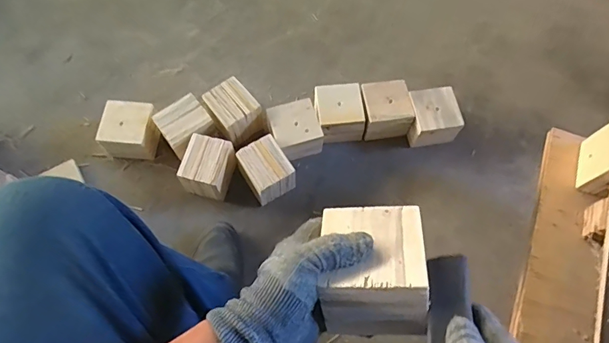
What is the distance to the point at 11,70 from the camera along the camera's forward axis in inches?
43.46

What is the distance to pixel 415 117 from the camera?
2.936 feet

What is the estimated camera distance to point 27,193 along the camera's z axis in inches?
14.31

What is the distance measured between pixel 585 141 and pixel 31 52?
1255 millimetres

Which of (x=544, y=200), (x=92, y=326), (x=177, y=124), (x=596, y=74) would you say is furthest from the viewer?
(x=596, y=74)

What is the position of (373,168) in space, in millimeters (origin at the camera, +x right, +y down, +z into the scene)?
(144, -6, 934)

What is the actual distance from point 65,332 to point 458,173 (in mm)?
777

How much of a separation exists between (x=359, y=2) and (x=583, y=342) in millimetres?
864

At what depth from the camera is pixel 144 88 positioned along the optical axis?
1.022m

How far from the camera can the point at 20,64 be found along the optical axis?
1.106 m

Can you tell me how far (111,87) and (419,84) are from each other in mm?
708

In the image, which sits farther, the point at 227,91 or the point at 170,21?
the point at 170,21

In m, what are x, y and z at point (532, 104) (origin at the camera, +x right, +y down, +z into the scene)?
(0.516, -0.153, 1.006)

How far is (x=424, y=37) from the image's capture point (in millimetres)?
1095

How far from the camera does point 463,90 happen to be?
1016 millimetres

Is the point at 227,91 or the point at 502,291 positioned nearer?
the point at 502,291

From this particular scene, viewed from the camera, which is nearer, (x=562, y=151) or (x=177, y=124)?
(x=562, y=151)

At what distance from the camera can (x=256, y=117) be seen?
35.92 inches

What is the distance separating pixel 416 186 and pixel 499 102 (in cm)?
29.6

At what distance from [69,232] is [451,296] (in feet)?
1.059

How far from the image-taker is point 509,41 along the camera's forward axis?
1.081 metres

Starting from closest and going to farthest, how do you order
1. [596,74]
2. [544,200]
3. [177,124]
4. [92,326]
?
[92,326] → [544,200] → [177,124] → [596,74]

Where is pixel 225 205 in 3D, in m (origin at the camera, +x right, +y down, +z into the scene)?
(-0.160, 0.068, 0.897)
